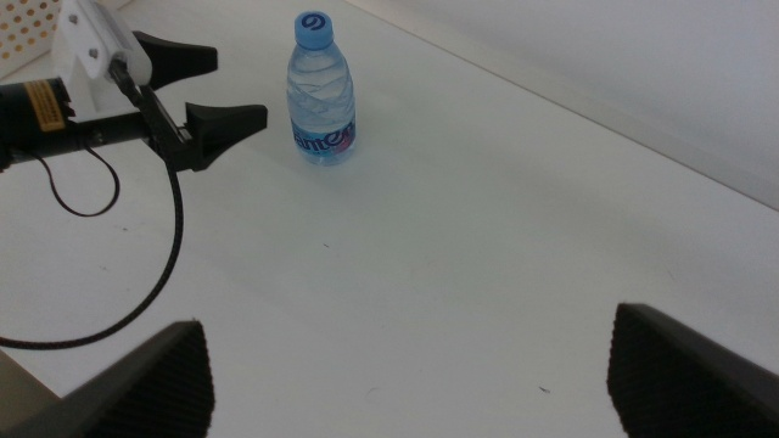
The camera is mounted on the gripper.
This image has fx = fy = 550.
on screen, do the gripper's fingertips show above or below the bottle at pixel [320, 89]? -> below
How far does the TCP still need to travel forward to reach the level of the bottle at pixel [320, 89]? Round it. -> about 42 cm
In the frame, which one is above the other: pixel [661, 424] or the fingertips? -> the fingertips
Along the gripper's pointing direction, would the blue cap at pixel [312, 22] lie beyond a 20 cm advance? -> yes
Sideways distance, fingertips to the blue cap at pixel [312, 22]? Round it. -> left by 7 cm
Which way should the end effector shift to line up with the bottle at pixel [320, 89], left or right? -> left
